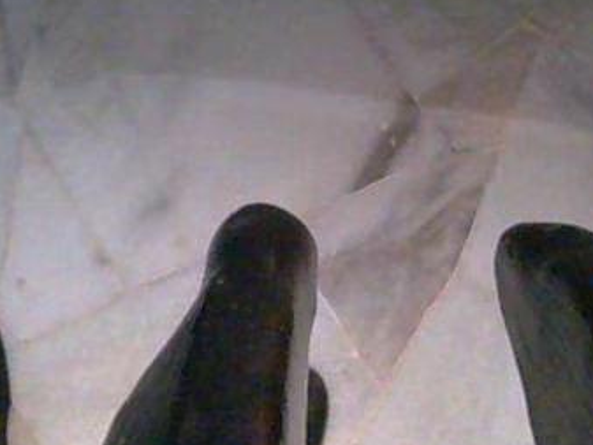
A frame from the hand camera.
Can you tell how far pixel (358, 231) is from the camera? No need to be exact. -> 68 centimetres
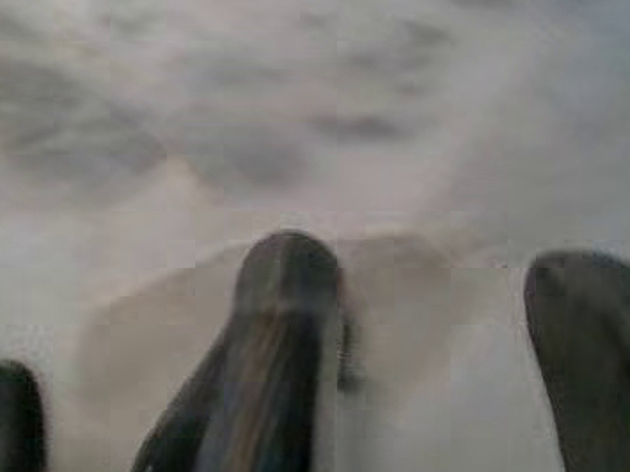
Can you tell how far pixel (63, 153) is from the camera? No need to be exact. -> 66 centimetres
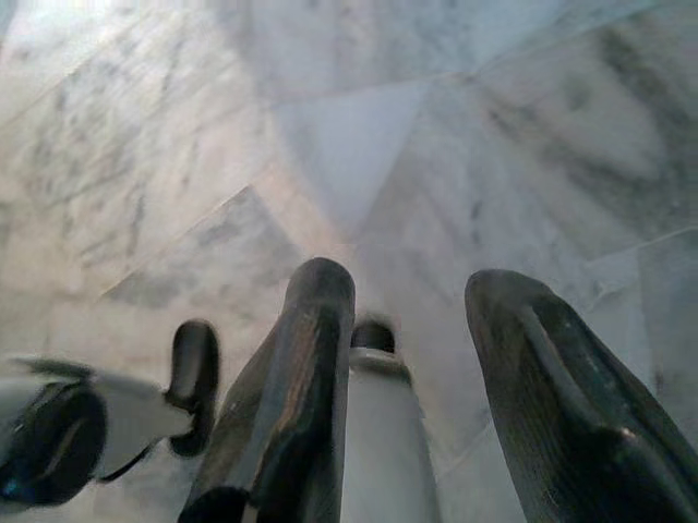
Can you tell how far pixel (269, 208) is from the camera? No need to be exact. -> 65 centimetres
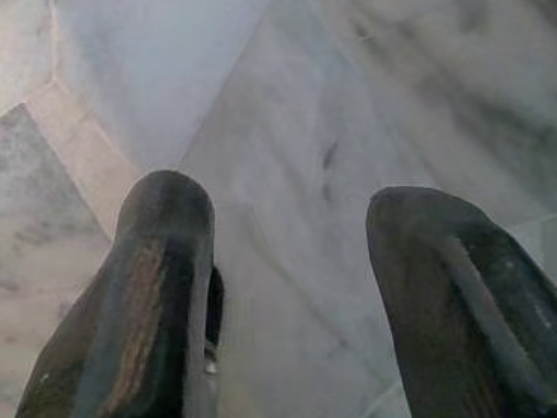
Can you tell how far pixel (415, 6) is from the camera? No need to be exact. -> 65 centimetres
